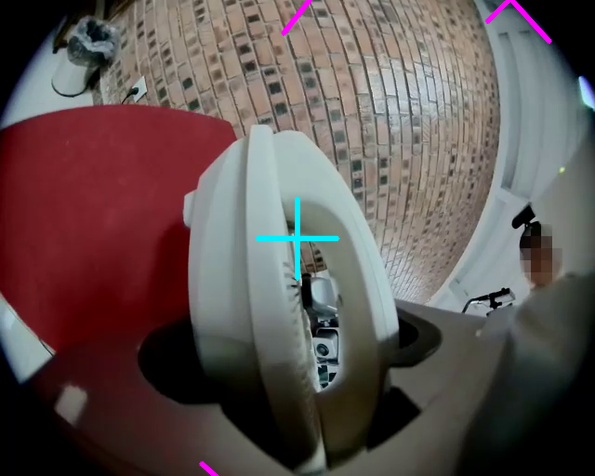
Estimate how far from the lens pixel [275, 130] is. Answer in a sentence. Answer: The estimated depth of pixel [275, 130] from the camera is 427 mm.
